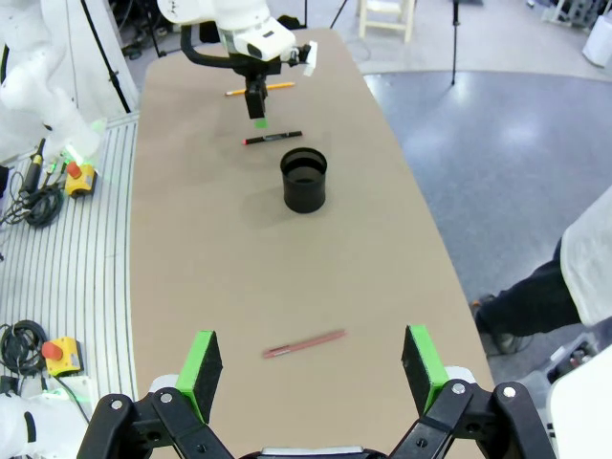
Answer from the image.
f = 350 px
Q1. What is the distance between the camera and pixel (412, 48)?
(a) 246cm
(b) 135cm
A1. a

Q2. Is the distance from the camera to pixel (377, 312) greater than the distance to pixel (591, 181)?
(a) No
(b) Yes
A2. a

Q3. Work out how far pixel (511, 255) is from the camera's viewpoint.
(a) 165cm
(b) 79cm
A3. a

